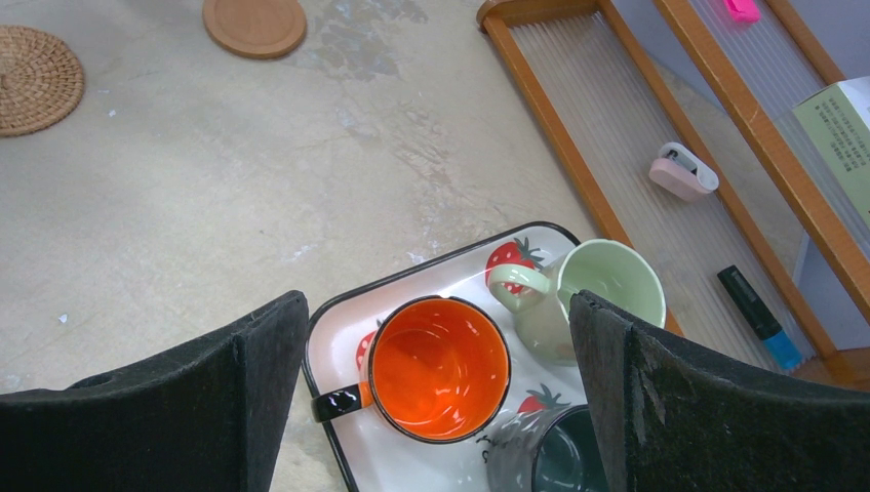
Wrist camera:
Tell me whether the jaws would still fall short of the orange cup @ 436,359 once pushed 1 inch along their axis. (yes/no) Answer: Yes
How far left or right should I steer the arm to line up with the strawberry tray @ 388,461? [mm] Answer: left 38
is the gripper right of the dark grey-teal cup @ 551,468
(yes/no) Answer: No
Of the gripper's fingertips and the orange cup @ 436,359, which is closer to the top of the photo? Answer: The gripper's fingertips
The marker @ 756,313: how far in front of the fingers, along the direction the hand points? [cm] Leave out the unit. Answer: 13.6
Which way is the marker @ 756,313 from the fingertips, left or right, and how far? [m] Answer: right 0.301
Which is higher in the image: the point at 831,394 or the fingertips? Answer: The fingertips
